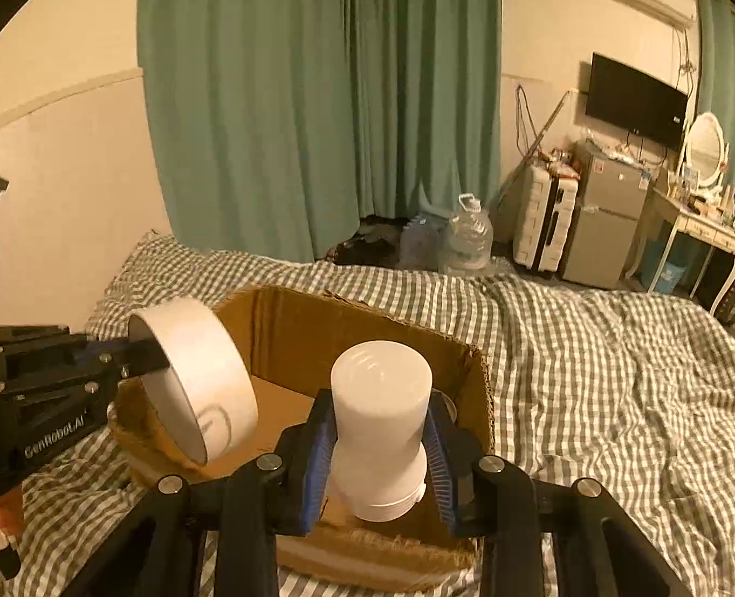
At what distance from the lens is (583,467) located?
28.4 cm

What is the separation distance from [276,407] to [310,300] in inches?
5.89

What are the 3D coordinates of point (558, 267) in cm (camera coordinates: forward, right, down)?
(177.6, 115.7, -19.9)

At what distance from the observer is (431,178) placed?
1.973 metres

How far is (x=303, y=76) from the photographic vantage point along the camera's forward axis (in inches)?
51.70

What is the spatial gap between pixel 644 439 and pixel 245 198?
4.498 ft

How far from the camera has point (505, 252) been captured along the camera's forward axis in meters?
1.991

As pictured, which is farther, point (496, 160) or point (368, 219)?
point (368, 219)

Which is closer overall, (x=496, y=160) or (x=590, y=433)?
(x=590, y=433)

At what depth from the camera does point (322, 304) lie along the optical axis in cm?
35.8

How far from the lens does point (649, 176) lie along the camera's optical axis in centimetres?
125.0

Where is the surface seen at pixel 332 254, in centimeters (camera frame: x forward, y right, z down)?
(193.7, -20.3, -26.0)

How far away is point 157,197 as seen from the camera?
29.35 inches

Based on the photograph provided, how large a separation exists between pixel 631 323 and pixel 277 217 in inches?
53.85

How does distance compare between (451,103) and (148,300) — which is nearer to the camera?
(148,300)

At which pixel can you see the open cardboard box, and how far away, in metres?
(294, 341), 0.388 metres

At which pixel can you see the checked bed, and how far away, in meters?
(623, 374), 0.390 meters

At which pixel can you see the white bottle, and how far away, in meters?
[380, 427], 0.095 meters

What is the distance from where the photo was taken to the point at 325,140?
5.535 feet

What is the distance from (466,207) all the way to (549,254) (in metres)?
0.583
